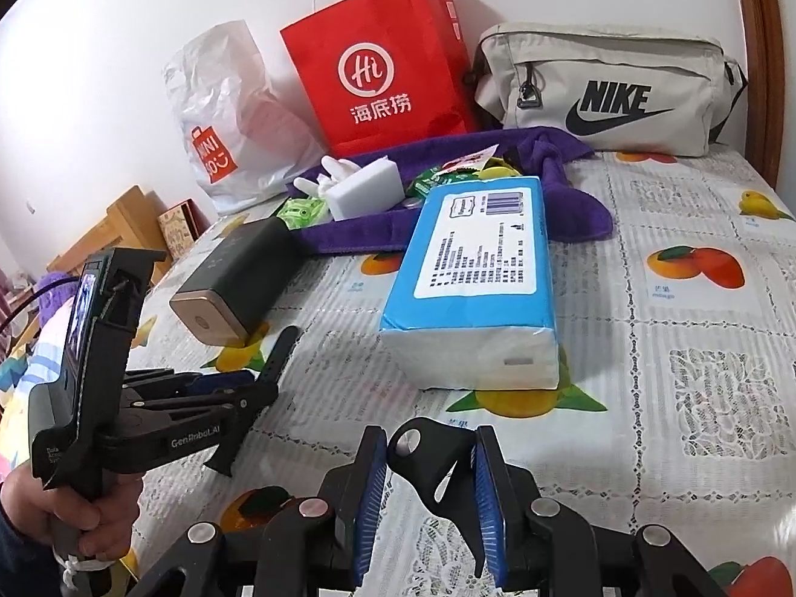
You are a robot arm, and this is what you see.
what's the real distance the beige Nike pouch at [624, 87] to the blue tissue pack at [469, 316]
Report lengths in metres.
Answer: 0.392 m
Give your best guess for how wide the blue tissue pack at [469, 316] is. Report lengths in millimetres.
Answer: 87 mm
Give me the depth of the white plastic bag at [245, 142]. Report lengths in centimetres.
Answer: 45.5 cm
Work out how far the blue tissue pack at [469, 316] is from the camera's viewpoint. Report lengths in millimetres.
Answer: 178 mm
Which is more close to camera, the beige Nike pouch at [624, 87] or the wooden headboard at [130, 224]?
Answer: the beige Nike pouch
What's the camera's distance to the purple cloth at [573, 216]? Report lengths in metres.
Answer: 0.280 m
